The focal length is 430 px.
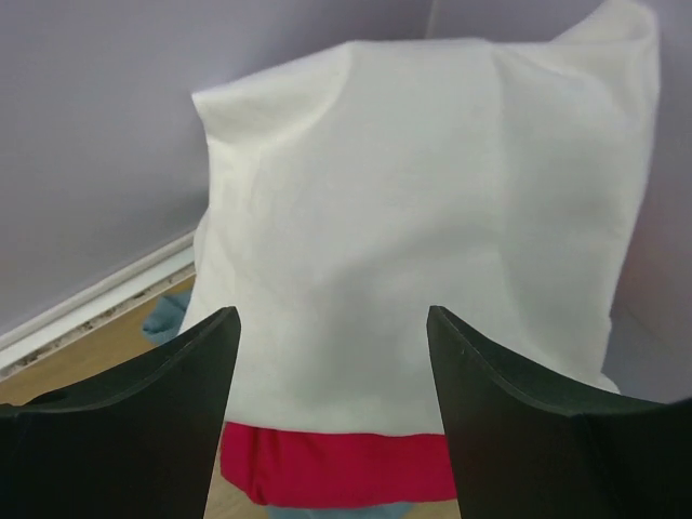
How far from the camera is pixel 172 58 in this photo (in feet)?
0.743

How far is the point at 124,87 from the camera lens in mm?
225

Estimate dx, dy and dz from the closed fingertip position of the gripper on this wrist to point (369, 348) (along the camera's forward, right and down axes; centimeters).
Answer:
(8.8, 1.7, 2.9)

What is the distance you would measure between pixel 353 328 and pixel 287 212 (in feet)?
0.249

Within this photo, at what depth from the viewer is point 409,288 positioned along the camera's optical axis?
238 millimetres

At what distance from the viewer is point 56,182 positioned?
0.254 meters

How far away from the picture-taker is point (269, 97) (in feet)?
0.814

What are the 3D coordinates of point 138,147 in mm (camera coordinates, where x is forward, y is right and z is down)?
(268, -133, -73)

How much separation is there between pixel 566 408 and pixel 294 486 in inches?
9.17

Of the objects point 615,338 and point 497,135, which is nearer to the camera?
point 497,135

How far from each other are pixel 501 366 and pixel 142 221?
0.317 metres

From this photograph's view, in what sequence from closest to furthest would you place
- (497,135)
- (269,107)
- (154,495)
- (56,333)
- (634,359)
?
(154,495) < (497,135) < (269,107) < (634,359) < (56,333)

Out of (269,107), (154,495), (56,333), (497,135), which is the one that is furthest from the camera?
(56,333)

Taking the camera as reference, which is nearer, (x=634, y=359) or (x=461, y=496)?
(x=461, y=496)

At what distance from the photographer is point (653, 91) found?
0.627 feet

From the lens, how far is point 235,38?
238mm

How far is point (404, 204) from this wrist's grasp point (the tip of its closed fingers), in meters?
0.102

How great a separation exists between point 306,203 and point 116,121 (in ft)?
0.390

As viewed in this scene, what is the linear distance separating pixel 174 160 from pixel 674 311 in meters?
0.338

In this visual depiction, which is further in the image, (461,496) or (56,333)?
(56,333)

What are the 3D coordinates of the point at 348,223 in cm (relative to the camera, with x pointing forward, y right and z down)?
(23.4, 0.0, -2.1)

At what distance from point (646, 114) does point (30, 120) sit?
29.7 centimetres

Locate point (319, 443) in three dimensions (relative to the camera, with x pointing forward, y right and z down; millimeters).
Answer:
(255, -18, 110)

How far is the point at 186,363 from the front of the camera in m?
0.101

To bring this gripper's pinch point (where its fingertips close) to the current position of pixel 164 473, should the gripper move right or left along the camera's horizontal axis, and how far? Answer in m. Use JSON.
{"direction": "left", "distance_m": 0.033}

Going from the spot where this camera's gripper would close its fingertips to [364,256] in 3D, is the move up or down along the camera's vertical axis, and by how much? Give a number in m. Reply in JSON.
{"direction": "up", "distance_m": 0.022}

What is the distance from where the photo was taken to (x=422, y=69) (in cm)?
22.4
